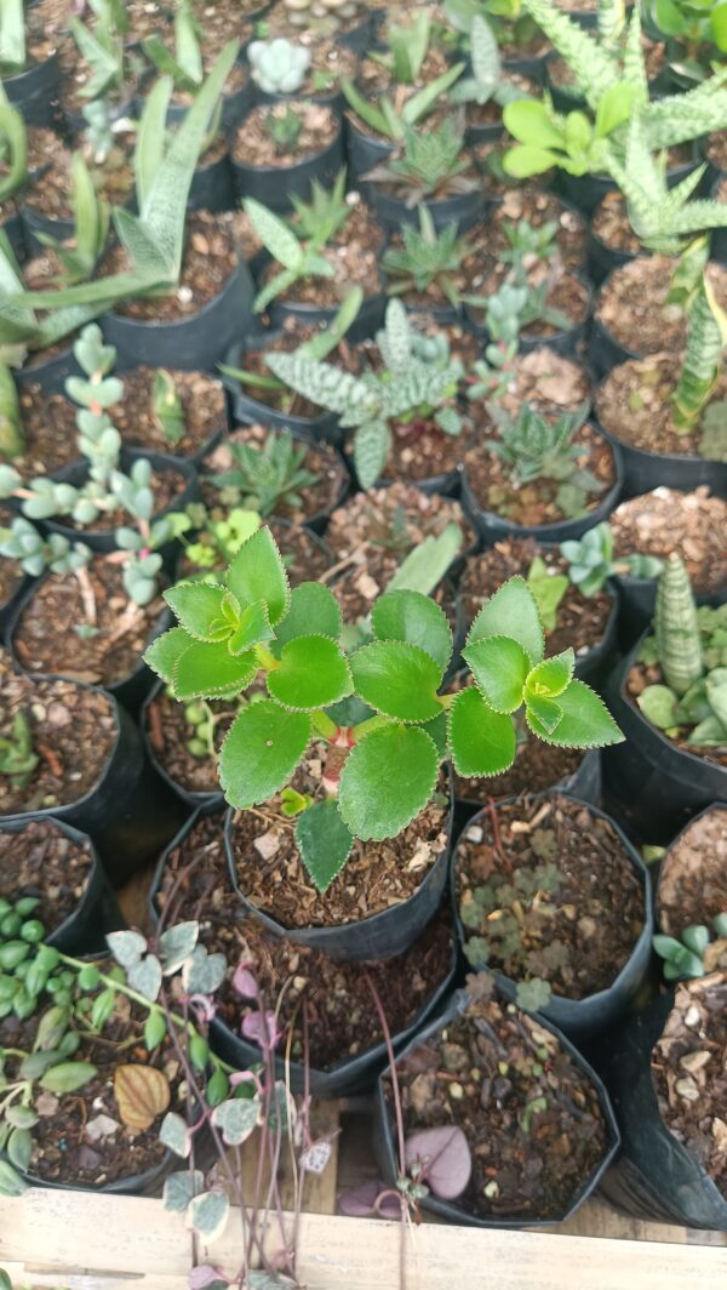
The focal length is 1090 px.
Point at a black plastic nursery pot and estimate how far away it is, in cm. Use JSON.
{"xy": [248, 1051], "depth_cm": 34.1}
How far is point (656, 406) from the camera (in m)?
0.493
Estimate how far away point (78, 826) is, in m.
0.401
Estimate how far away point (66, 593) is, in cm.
46.1
